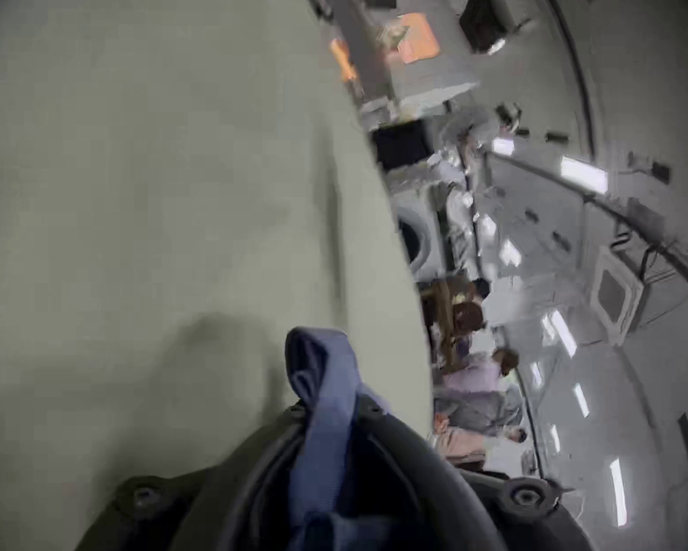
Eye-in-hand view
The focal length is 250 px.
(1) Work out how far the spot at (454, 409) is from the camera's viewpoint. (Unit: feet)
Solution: 4.4 feet
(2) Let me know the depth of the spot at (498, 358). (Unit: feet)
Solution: 5.5 feet
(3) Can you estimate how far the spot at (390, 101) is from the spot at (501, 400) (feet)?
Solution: 5.4 feet
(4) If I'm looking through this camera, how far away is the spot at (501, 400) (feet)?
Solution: 3.9 feet
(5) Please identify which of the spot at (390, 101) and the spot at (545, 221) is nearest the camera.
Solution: the spot at (390, 101)
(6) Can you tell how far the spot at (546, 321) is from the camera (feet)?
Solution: 19.5 feet
